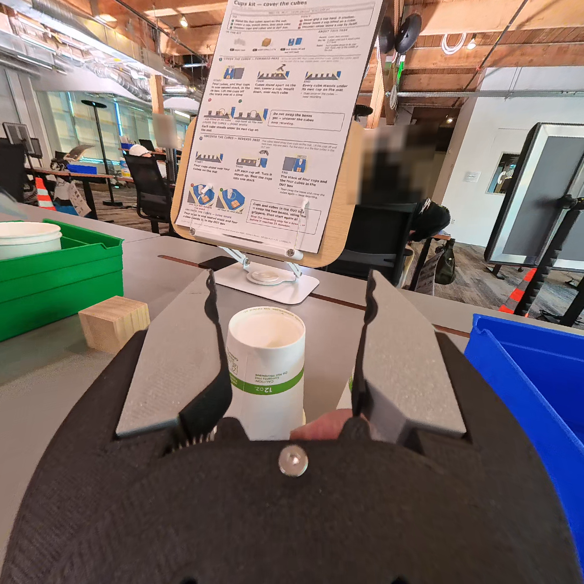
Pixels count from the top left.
Is the point at column 319, row 261 or the point at column 454, row 19 the nearer one?
The point at column 319, row 261
Distance of the point at column 402, row 33 from the lens, in m? Round it.
Approx. 3.5m
Let me know the depth of the point at column 17, row 422. (Unit: m) Round it.
Approx. 0.2m
How far away does the point at column 563, row 39 sit from the point where this was shot, in m? Round it.
Approx. 3.9m
distance camera the point at column 161, row 202
(Unit: m) Round it.
Approx. 2.7m
